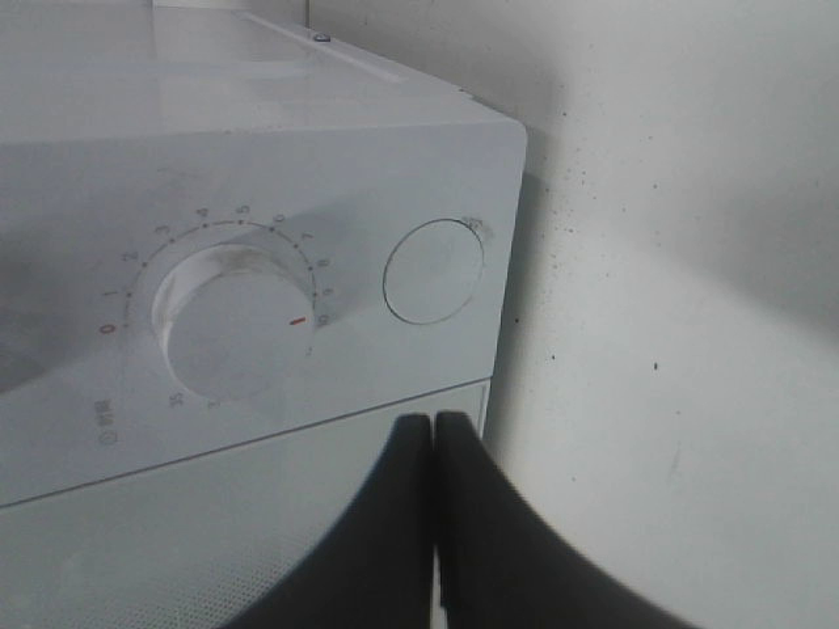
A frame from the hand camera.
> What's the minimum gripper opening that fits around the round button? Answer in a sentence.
My estimate is 35 mm.
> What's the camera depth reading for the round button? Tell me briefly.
About 198 mm from the camera.
